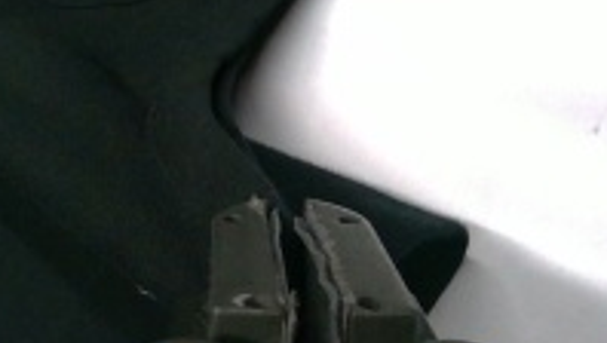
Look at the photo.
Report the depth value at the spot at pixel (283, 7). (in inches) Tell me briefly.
Along the camera's viewing axis, the spot at pixel (283, 7) is 8.8 in out.
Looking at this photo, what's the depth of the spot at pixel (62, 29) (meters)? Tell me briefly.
The spot at pixel (62, 29) is at a depth of 0.262 m.
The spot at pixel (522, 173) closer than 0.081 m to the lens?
No
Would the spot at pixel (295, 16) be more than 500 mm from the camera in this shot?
No
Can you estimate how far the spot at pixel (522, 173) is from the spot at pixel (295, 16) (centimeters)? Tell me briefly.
Straight-line distance, the spot at pixel (295, 16) to the spot at pixel (522, 173): 9.1 cm.
